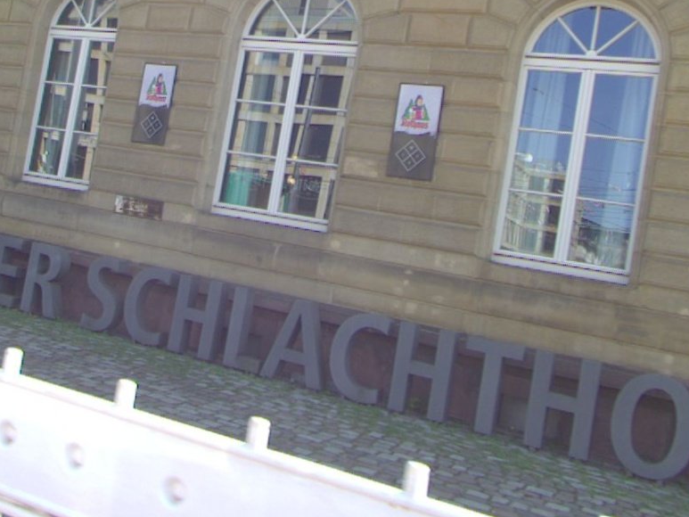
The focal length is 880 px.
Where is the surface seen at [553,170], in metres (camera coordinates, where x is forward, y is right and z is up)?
(9.88, 2.22, 0.93)

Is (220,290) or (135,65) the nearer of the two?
(220,290)

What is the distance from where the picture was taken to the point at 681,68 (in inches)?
344

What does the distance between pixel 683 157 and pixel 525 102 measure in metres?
1.74

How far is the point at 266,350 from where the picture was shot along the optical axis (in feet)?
32.8

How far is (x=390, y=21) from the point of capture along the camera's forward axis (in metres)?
9.81

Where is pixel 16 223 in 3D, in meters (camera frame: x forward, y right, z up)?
(11.60, -4.51, 0.45)

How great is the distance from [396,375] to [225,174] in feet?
11.5

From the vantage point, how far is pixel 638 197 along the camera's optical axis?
908 centimetres

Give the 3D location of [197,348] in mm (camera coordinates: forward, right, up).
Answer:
(10331, -1747, -1010)

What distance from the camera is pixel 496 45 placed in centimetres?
938

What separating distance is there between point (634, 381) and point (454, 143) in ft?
9.29

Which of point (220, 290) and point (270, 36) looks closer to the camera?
point (220, 290)

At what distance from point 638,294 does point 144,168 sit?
5826 millimetres

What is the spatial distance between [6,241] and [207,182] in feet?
9.16

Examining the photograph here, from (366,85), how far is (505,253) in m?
2.32

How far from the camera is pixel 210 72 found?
34.8 ft

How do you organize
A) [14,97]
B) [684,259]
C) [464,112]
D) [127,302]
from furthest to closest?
[14,97], [127,302], [464,112], [684,259]

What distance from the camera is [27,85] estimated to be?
11755 mm

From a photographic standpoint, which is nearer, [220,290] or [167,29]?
[220,290]

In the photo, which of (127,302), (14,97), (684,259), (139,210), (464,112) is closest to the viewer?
(684,259)

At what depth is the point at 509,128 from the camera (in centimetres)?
943

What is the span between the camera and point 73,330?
33.6ft
